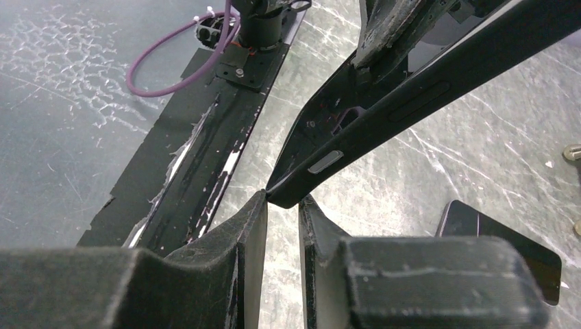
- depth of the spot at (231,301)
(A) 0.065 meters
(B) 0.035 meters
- (A)
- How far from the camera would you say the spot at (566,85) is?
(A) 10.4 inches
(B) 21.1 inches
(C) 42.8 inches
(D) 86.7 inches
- (B)
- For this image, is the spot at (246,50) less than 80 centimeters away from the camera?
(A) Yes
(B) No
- (A)
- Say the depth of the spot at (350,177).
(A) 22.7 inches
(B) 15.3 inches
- (B)
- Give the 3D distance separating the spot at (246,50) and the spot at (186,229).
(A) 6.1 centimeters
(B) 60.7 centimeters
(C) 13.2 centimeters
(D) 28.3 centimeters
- (D)
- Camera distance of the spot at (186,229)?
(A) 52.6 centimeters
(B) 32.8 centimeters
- (B)
